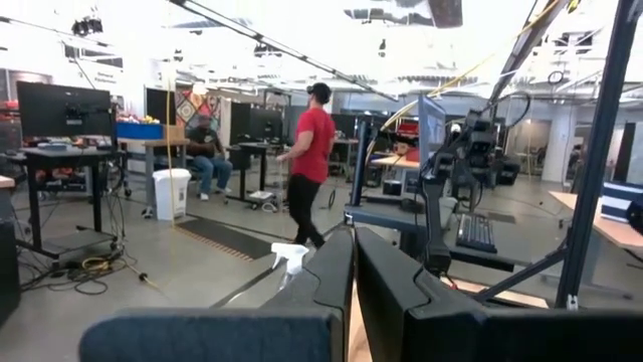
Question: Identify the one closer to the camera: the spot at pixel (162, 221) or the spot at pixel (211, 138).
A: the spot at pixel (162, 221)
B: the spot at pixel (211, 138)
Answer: A: the spot at pixel (162, 221)

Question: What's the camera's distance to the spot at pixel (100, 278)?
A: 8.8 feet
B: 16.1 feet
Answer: A: 8.8 feet

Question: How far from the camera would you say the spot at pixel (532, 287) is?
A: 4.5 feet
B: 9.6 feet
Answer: B: 9.6 feet

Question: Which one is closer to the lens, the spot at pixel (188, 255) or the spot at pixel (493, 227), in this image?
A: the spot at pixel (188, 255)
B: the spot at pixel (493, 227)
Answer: B: the spot at pixel (493, 227)

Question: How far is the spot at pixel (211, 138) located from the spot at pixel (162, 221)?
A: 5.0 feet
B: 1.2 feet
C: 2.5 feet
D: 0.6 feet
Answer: A: 5.0 feet

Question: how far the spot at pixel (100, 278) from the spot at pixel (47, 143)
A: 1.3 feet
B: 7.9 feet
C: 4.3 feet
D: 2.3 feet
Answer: C: 4.3 feet

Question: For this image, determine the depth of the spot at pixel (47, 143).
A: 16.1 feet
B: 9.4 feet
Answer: B: 9.4 feet

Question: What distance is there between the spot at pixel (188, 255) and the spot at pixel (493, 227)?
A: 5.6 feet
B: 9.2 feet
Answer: B: 9.2 feet

